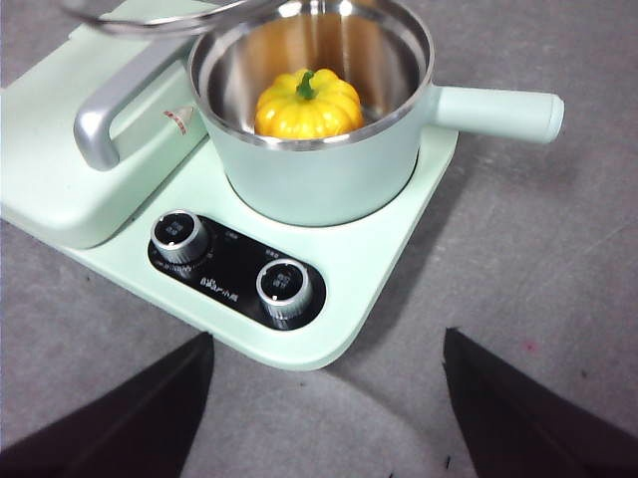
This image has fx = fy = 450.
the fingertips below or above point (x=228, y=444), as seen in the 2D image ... above
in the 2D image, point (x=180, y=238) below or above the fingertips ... above
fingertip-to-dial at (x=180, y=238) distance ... 20.2 centimeters
